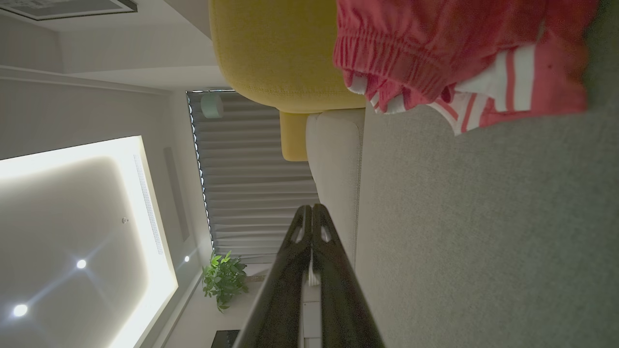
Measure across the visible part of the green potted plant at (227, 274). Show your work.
Real size ≈ 69.3 cm
Edges: (205, 293), (242, 263)
Size in pixels = √((242 − 205)² + (293 − 263)²) = 48 px
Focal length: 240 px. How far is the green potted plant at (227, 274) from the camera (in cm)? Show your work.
Distance = focal length × real size / size in pixels = 240 × 69.3 / 48 = 346.5 cm
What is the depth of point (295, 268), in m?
0.072
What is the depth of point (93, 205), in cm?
214.2
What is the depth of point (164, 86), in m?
2.932
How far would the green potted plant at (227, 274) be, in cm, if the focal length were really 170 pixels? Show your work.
Distance = focal length × real size / size in pixels = 170 × 69.3 / 48 = 245.4 cm
